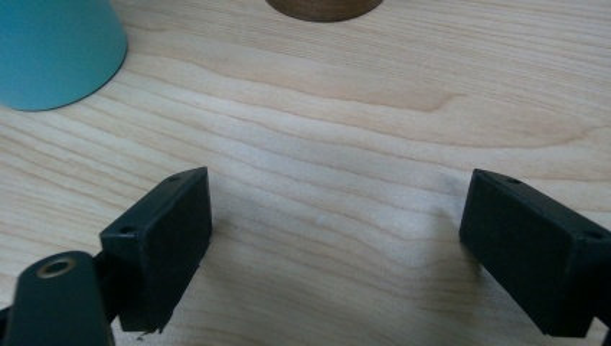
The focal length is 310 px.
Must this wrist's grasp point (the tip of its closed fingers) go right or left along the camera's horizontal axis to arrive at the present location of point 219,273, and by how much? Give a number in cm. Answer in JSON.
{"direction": "left", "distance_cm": 3.5}

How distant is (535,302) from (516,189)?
0.080ft

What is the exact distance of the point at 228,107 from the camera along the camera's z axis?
125 mm

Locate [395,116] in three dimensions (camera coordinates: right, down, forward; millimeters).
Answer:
(35, -22, 122)

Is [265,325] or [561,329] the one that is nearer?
[561,329]

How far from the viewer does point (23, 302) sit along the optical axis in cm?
4.8

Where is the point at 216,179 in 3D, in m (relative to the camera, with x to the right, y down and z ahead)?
(-0.031, 0.002, 0.110)

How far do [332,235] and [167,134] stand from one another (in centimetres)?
7.3

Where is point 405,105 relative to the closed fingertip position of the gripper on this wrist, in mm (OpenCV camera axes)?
(31, -33, 12)

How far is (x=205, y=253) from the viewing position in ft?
0.31

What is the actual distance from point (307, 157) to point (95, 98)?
0.09 metres

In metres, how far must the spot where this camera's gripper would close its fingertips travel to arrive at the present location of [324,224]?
0.01

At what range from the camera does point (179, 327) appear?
0.09 metres

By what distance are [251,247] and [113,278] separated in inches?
1.77

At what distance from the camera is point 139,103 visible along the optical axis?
0.13 m

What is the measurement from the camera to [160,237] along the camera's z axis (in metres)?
0.06

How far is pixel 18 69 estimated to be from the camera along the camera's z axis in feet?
0.36

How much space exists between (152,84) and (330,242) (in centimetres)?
9.9

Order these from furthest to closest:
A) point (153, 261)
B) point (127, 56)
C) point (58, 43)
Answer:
point (127, 56)
point (58, 43)
point (153, 261)

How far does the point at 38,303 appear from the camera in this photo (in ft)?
0.16

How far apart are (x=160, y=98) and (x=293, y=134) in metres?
0.06

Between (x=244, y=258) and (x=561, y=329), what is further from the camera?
(x=244, y=258)

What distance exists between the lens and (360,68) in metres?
0.13

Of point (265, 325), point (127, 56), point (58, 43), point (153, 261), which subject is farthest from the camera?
point (127, 56)

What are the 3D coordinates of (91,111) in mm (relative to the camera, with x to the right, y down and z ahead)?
(-86, -25, 125)

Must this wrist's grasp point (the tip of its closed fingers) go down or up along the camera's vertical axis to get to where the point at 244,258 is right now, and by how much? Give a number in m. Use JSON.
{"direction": "down", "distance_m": 0.020}

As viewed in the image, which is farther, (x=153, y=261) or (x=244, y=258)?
(x=244, y=258)
